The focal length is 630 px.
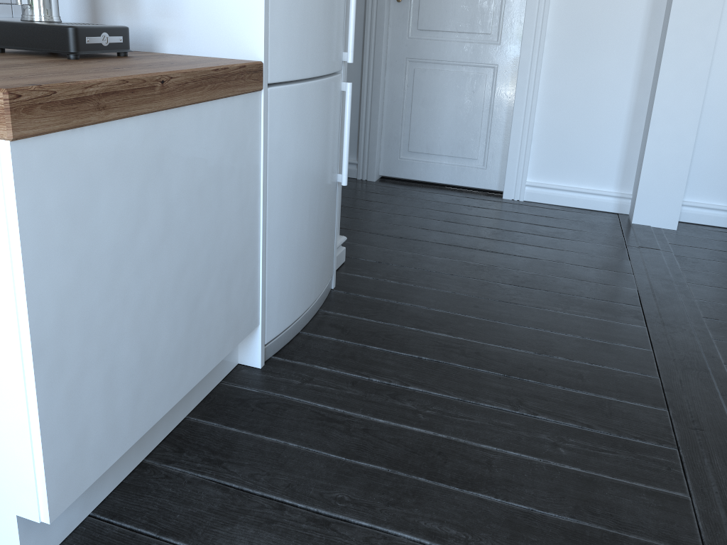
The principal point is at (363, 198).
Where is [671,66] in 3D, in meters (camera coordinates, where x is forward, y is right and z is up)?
(3.13, 1.55, 0.66)

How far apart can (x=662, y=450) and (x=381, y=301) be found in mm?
1032

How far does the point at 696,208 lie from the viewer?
3.44 m

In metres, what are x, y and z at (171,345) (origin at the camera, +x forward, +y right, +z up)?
(1.35, -0.42, -0.32)

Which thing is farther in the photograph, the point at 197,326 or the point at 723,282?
the point at 723,282

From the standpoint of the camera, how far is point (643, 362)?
6.48ft

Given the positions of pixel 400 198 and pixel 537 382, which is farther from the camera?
pixel 400 198

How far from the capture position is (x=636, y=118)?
343 cm

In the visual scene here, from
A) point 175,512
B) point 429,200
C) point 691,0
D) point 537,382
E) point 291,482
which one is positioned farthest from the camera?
point 429,200

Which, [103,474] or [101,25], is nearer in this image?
[103,474]

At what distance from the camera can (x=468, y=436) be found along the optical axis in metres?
1.57

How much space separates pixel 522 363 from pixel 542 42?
211 cm

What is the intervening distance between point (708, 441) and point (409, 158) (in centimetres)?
256

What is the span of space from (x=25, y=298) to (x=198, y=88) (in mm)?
551

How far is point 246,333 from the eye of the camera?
5.60 ft

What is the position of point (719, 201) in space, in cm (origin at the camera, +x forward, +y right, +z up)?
(340, 194, -2)

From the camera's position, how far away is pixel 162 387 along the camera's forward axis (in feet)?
4.40

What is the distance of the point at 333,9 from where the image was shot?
6.33 ft

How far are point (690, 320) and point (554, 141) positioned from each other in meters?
1.52

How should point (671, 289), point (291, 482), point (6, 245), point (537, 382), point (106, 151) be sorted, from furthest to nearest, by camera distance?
point (671, 289) → point (537, 382) → point (291, 482) → point (106, 151) → point (6, 245)

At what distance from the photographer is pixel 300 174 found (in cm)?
185

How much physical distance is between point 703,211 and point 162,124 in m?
3.17

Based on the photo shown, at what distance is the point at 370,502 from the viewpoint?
1.34 metres
